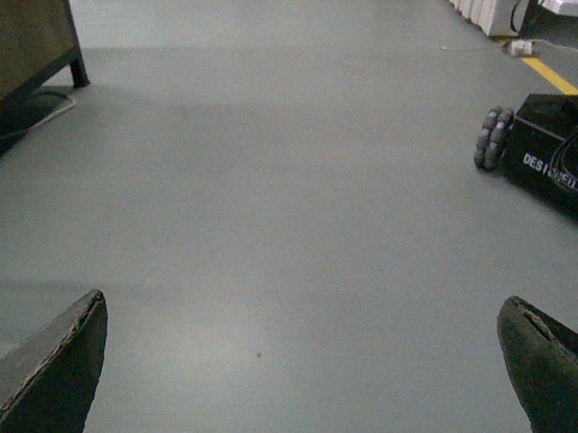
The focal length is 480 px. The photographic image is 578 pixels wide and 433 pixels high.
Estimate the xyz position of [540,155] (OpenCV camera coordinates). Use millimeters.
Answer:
(523, -128, 1016)

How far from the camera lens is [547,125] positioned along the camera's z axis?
1004 millimetres

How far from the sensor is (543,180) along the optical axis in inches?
40.03

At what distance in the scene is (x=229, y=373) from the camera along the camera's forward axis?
0.717m

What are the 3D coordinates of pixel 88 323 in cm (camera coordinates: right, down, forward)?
(-3.7, 2.0, 8.8)

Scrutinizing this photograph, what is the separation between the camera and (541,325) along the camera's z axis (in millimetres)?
90

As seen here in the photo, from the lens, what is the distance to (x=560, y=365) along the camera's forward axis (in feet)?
0.275

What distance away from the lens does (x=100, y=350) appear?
3.70 inches

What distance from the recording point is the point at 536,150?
1.020 metres

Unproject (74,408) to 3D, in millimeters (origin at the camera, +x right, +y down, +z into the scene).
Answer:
(-38, 34, 84)

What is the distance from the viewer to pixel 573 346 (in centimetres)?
8.4

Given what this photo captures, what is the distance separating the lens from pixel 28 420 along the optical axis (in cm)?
7.0
